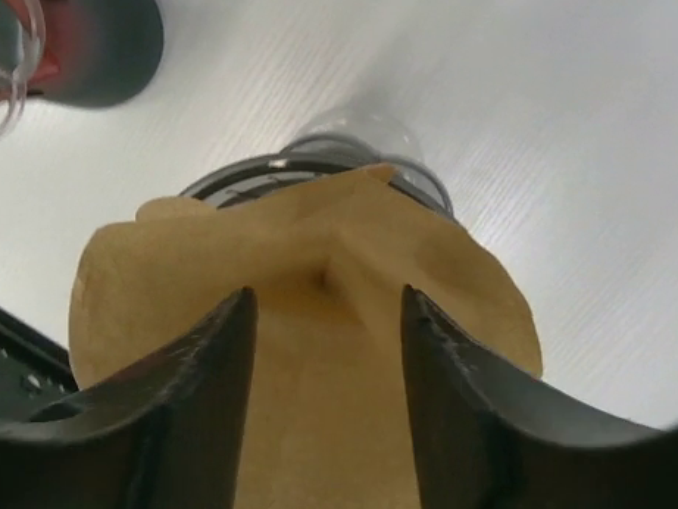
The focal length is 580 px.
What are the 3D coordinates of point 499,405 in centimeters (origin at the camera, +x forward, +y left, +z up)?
(7.9, -2.2, -2.0)

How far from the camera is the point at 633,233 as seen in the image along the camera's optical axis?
13.60 inches

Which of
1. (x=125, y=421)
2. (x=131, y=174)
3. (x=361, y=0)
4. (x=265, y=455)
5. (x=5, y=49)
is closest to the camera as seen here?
(x=125, y=421)

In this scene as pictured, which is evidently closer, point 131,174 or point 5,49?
point 5,49

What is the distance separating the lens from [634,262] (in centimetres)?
35.1

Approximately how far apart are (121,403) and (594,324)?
0.349m

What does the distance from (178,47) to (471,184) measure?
0.193 meters

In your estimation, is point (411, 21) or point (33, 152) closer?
point (411, 21)

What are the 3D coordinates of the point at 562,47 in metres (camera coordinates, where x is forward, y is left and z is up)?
(0.314, -0.125, 0.116)

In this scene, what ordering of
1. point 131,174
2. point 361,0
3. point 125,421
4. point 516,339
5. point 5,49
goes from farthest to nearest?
point 131,174
point 361,0
point 5,49
point 516,339
point 125,421

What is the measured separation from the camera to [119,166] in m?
0.364

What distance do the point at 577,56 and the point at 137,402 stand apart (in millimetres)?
315

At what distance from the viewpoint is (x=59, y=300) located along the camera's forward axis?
0.401 m

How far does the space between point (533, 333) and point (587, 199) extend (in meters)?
0.239

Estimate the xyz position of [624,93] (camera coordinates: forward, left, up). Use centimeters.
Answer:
(31.9, -16.2, 9.1)

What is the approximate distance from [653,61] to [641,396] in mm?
214

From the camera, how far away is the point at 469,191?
1.139ft

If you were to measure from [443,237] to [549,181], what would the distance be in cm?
23.9

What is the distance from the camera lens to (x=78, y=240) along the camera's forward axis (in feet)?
1.259

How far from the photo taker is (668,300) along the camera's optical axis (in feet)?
1.173

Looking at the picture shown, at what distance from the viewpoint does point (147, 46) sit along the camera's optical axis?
0.321 metres

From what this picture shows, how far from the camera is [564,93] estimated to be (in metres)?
0.322

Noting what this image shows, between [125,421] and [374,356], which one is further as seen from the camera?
[374,356]
